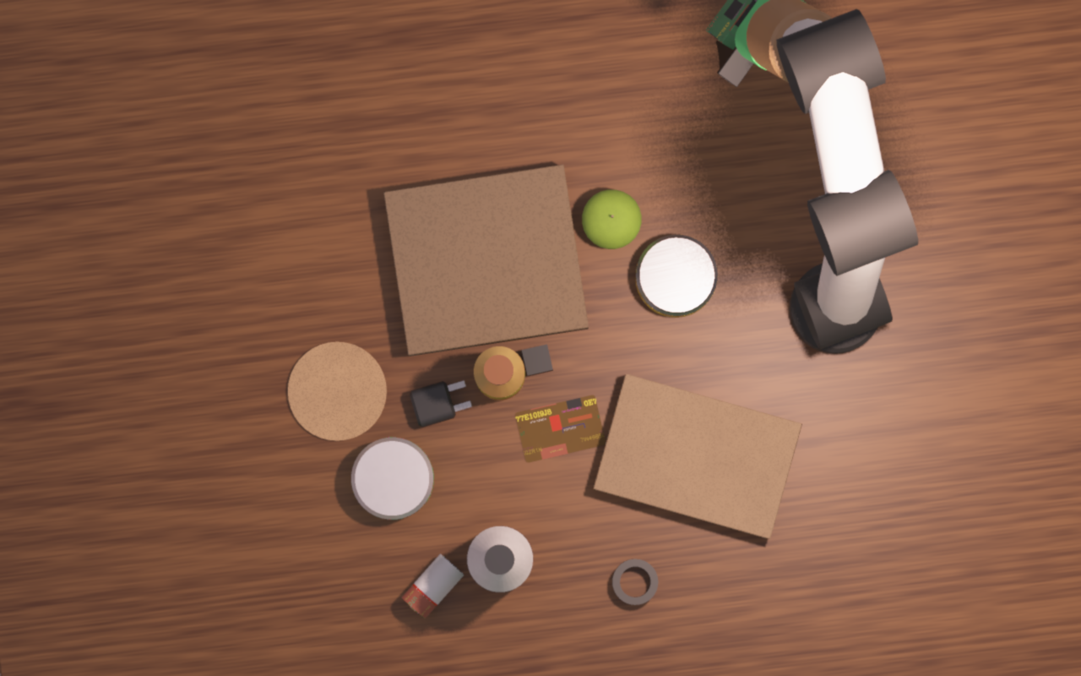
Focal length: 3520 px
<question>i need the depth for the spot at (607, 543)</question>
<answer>~3.67 m</answer>
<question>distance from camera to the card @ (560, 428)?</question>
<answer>~3.67 m</answer>
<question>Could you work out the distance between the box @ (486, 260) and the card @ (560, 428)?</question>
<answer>~0.19 m</answer>
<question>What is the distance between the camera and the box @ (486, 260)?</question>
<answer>~3.65 m</answer>
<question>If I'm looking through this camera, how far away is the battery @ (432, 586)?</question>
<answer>~3.63 m</answer>
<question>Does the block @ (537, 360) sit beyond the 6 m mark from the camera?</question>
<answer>no</answer>
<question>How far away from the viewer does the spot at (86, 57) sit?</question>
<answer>~3.70 m</answer>
